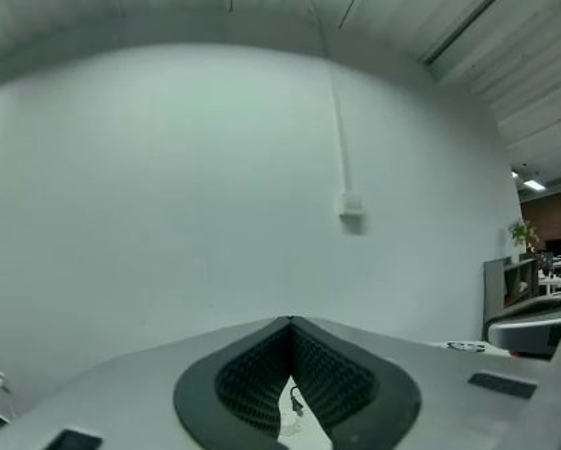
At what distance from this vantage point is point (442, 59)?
104.4 cm

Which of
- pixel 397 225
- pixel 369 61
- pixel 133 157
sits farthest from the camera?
pixel 369 61

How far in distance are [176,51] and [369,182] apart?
44.72 inches

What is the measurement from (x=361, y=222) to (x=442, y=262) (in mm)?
528

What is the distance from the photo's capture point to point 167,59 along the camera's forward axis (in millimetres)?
738

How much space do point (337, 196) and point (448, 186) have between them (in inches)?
30.09

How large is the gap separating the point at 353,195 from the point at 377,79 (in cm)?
83.7

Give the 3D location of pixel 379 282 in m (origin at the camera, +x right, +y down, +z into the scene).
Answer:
(0.402, 0.239, 0.761)

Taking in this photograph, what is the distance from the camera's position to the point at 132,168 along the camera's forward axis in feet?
2.119

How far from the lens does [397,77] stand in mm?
1025

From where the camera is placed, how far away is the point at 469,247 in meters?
0.908

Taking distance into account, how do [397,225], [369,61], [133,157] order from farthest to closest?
[369,61], [397,225], [133,157]

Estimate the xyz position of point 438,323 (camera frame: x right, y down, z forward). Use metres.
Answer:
(0.773, 0.492, 0.789)

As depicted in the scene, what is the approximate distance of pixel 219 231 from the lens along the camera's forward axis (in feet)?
2.224

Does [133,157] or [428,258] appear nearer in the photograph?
[133,157]

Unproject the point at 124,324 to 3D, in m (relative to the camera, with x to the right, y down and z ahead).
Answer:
(-0.538, 0.344, 0.562)

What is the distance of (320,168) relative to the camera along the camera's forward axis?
0.789 m

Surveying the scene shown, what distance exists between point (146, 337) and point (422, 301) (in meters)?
1.128

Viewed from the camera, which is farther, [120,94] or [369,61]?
[369,61]

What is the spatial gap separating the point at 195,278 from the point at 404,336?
891 mm

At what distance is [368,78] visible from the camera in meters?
0.955

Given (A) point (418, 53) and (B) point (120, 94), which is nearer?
(B) point (120, 94)

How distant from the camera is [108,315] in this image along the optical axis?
554 millimetres
